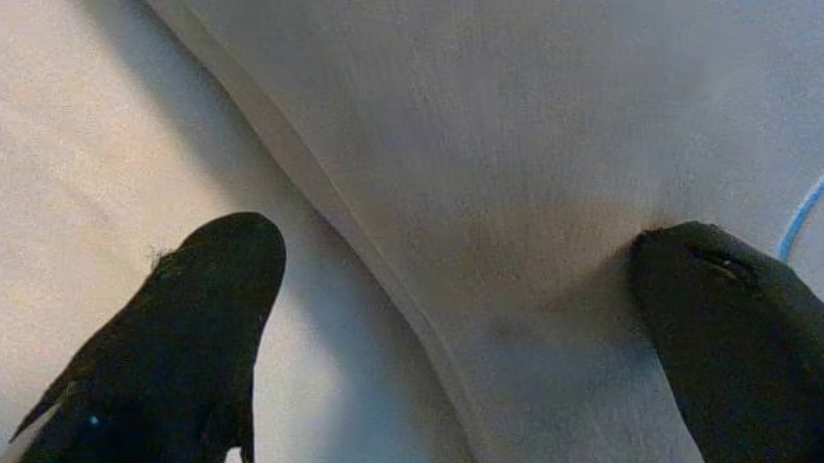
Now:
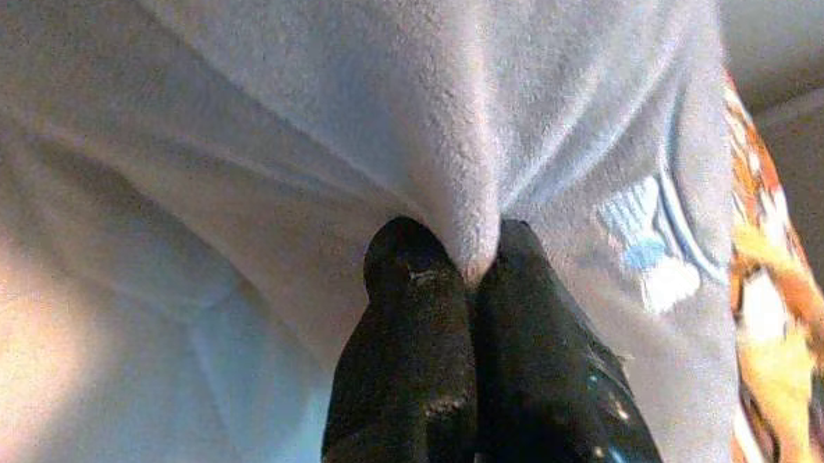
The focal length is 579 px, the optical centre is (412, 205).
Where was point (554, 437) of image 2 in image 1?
on the gripper
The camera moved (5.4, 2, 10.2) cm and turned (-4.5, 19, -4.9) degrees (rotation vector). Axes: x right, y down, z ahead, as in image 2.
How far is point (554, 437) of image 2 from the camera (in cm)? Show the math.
Same point in image 1: it moves with the camera, so can't triangulate
Estimated depth ≈ 6.0 cm
